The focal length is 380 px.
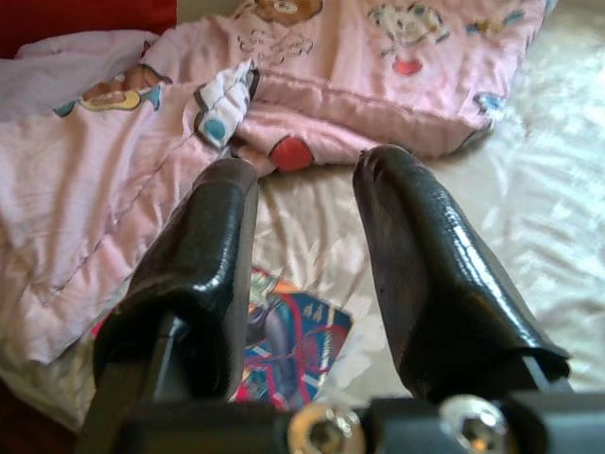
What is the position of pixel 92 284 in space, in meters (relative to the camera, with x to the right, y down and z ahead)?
(-0.206, 0.060, 0.374)

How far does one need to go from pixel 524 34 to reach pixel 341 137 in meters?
0.617

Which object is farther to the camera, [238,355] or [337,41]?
[337,41]

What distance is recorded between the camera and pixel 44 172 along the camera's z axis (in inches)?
15.77

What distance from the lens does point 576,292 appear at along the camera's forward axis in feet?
1.490

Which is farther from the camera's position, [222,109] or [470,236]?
[222,109]

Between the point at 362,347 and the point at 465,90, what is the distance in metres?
0.539

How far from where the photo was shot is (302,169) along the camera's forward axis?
1.760ft

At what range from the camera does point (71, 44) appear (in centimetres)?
57.0

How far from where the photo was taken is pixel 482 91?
688mm

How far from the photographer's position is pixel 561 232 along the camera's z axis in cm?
52.1

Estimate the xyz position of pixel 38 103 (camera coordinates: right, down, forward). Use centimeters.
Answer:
(-35.5, -16.3, 51.3)

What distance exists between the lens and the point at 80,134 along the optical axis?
1.433ft

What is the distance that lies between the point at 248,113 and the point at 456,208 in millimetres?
497

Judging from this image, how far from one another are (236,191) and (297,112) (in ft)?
1.734

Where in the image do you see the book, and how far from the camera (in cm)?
(288, 341), 36.5 cm

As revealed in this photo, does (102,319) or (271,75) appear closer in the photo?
(102,319)

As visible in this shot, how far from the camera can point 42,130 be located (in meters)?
0.450
